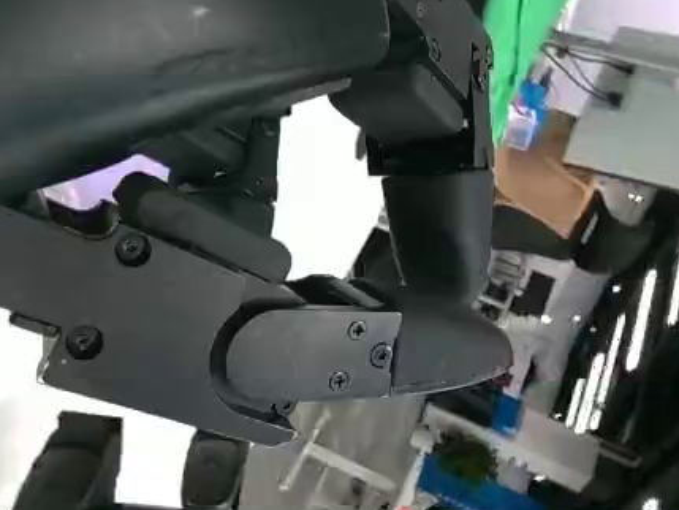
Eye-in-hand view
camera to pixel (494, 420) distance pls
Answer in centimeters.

Looks like 608 centimeters.

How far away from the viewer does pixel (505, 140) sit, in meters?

I'd estimate 1.29 meters.

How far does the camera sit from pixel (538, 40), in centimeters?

About 108 centimeters.

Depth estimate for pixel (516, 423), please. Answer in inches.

About 237 inches.

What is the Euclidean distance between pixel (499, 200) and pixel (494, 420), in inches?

I'd say 205 inches.

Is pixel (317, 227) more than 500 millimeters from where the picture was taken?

yes

